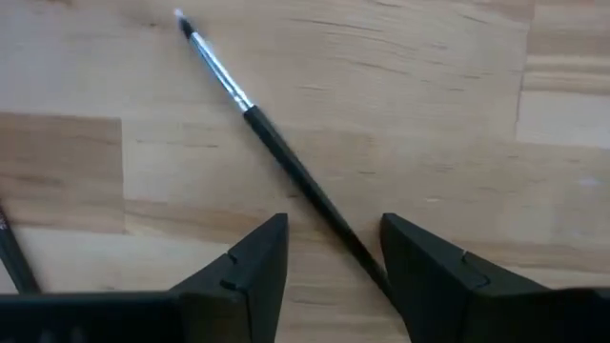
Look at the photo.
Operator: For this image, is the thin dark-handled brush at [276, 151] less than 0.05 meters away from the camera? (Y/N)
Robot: N
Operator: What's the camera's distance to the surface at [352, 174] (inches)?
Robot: 4.2 inches
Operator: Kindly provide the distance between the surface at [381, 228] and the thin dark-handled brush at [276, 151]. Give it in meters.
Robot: 0.045 meters
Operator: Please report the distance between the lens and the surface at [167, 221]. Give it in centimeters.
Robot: 11.3 centimeters
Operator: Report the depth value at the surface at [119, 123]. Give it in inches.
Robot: 4.3 inches
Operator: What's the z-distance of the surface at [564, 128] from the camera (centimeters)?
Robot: 10.0 centimeters
